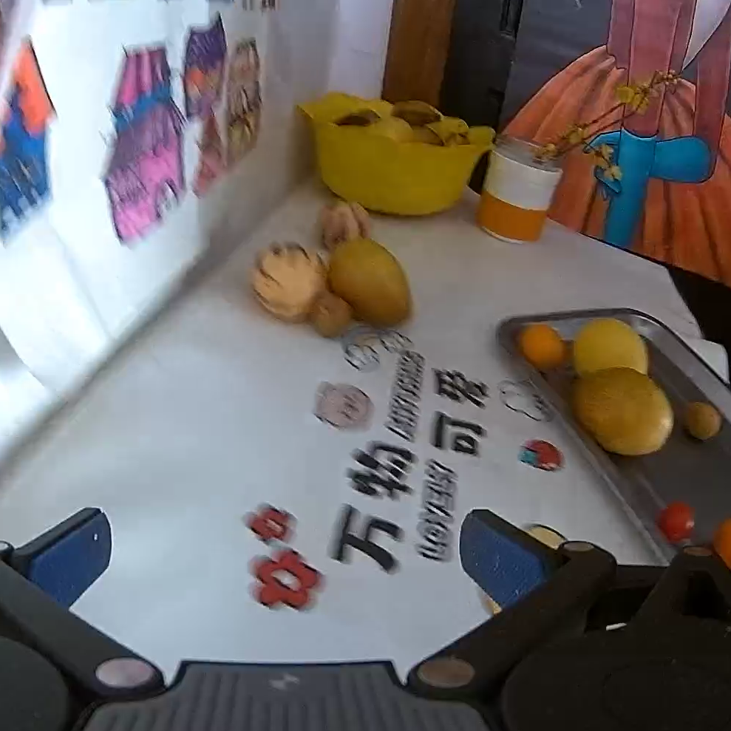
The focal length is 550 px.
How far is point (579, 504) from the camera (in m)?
0.277
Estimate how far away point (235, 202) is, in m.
0.427
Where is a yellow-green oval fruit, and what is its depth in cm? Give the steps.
Position in the image: (364, 276)
Edges: (337, 245), (404, 320)
Size in pixels = √((404 - 337)² + (320 - 245)²) = 101 px
True size ≈ 7.1 cm
Depth = focal length × true size / size in pixels = 550 × 7.1 / 101 = 38.7 cm
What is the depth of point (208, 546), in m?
0.235
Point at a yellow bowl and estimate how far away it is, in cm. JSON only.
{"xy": [381, 174], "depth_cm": 50.4}
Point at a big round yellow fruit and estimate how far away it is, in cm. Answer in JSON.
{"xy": [619, 406], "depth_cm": 28.7}
